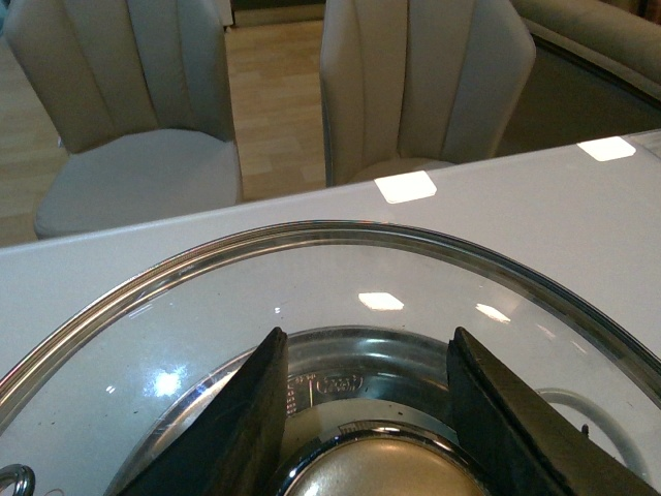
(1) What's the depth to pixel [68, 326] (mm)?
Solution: Roughly 149mm.
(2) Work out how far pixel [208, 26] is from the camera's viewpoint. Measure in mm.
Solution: Roughly 933mm.
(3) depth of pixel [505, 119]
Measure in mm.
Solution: Roughly 940mm.
